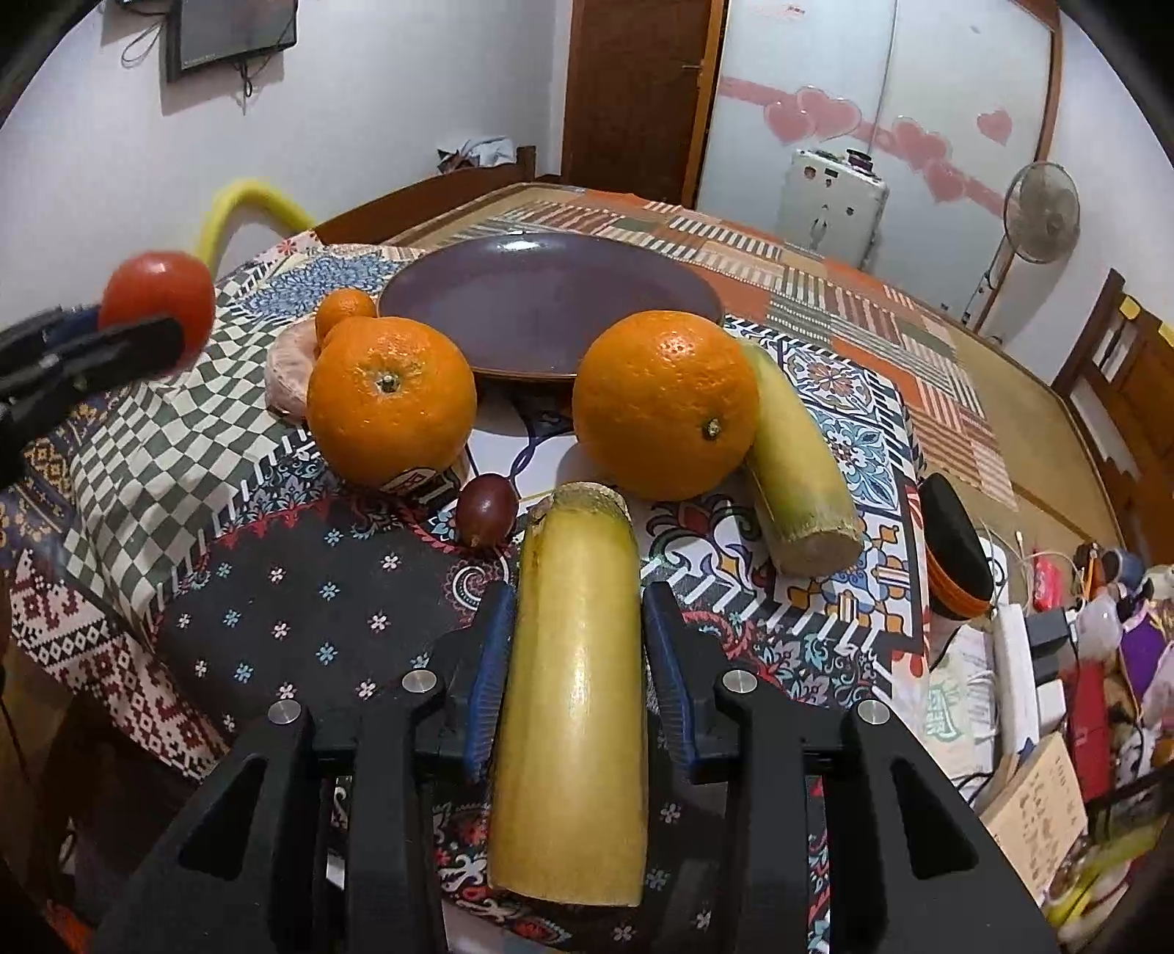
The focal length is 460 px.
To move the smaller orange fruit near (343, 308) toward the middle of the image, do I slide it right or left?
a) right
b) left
a

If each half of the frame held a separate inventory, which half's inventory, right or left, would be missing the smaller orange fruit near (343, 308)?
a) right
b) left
a

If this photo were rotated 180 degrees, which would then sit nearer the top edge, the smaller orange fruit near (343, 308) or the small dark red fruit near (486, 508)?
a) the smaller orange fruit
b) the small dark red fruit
b

